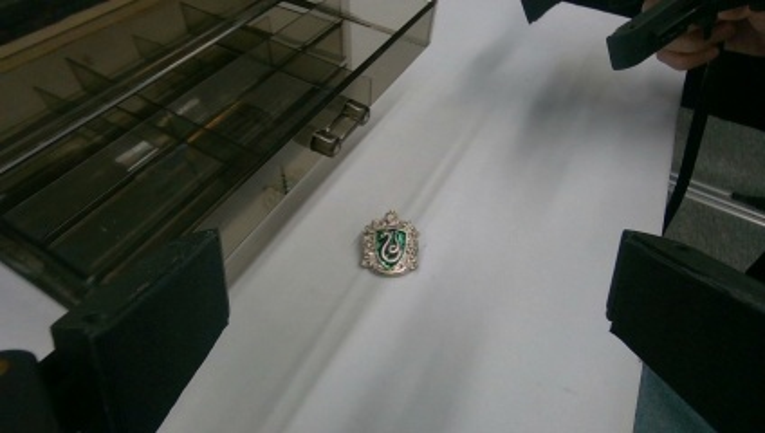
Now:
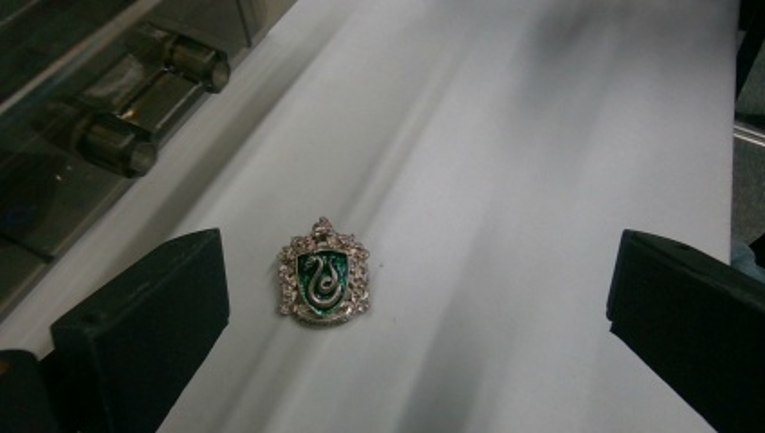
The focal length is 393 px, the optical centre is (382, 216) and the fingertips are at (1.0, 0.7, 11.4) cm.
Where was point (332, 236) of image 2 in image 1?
[397, 220]
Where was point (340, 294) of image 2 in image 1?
[400, 257]
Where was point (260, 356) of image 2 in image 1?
[347, 291]
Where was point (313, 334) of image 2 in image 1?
[381, 280]
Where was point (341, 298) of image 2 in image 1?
[401, 259]
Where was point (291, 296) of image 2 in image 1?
[369, 255]
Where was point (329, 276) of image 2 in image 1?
[394, 245]
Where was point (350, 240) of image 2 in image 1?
[408, 224]
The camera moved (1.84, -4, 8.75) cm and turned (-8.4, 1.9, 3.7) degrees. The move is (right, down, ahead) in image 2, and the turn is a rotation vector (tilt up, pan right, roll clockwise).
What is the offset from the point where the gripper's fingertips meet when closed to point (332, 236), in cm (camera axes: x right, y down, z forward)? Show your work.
Same point in image 1: (397, 220)
Lens distortion: small
With the camera's turn undone = (397, 220) rotated by (8.4, -1.9, -3.7) degrees = (382, 162)
Disparity in y = 162 - 236 = -74 px
Pixels from centre = 162 - 216 = -54 px
Depth = (focal length × move down - pixels from centre × move ahead) / disparity = (393 × (-4) - (-54) × 8.75) / (-74) = (-1572 - (-472.5)) / (-74) = -1099.5 / (-74) = 14.9 cm
Right of the camera = (x - centre x) × depth / focal length = (332 - 382) × 14.9 / 393 = -1.9 cm
Down from the camera = (y - centre y) × depth / focal length = (236 - 216) × 14.9 / 393 = 0.8 cm
From the fingertips = (right, down, depth) - fingertips = (-1.9, 0.8, 14.9) - (1.0, 0.7, 11.4) = (-2.9, 0.1, 3.5) cm
Would closing now pinch that exact spot? no
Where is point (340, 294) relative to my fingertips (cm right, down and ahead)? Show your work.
Same point in image 1: (400, 257)
Lens distortion: small
With the camera's turn undone = (400, 257) rotated by (8.4, -1.9, -3.7) degrees = (388, 198)
Disparity in y = 198 - 294 = -96 px
Pixels from centre = 198 - 216 = -18 px
Depth = (focal length × move down - pixels from centre × move ahead) / disparity = (393 × (-4) - (-18) × 8.75) / (-96) = (-1572 - (-157.5)) / (-96) = -1414.5 / (-96) = 14.7 cm
Right of the camera = (x - centre x) × depth / focal length = (340 - 382) × 14.7 / 393 = -1.6 cm
Down from the camera = (y - centre y) × depth / focal length = (294 - 216) × 14.7 / 393 = 2.9 cm
From the fingertips = (right, down, depth) - fingertips = (-1.6, 2.9, 14.7) - (1.0, 0.7, 11.4) = (-2.6, 2.2, 3.3) cm
Would closing now pinch that exact spot? no
